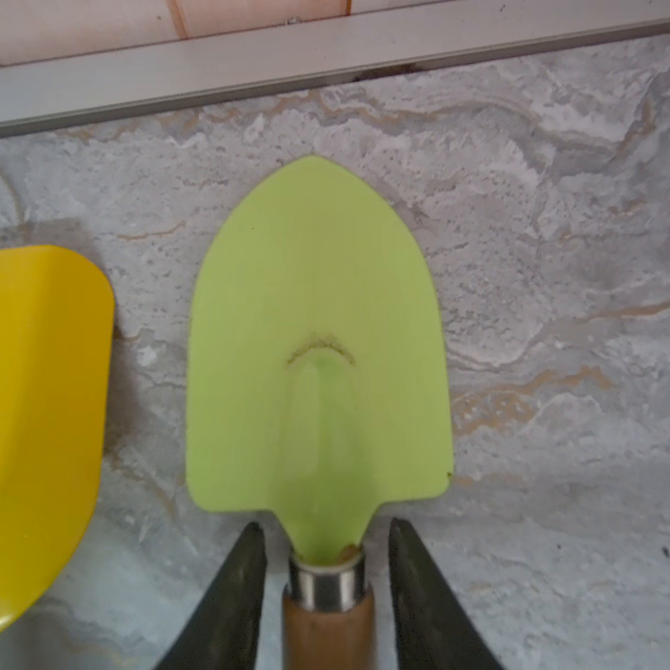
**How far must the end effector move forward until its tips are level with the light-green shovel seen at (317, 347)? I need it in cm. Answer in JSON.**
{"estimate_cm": 2.3}

